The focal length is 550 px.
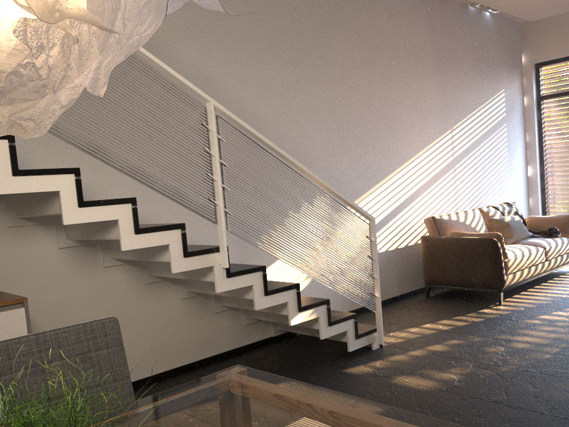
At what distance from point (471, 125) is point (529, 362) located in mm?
4241

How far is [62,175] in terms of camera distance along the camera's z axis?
274cm

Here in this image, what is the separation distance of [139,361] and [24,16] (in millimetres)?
3286

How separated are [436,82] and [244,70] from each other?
9.94 feet

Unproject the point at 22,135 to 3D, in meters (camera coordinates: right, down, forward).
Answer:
(-0.50, -0.15, 1.07)

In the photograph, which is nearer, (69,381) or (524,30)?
(69,381)

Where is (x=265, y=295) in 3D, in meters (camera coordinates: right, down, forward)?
(-0.12, 0.54, 3.62)

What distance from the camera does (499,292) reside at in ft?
18.2

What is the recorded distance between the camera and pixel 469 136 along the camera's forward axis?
7.32 m

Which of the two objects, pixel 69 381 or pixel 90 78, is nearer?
pixel 90 78

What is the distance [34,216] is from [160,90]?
103 centimetres

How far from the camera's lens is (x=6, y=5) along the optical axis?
105cm

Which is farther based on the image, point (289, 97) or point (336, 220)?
point (289, 97)

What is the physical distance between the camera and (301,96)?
204 inches

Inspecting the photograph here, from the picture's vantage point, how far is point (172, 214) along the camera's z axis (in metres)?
4.20

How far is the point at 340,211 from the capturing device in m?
4.08

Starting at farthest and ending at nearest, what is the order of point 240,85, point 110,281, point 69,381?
point 240,85 → point 110,281 → point 69,381

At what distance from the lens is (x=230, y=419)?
150 cm

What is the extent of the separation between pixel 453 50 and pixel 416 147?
1.56 m

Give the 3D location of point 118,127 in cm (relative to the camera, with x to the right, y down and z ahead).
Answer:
(-86, -45, 290)

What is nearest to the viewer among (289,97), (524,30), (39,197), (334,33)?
(39,197)

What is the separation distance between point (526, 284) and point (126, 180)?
15.7 feet

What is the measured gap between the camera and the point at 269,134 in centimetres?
490
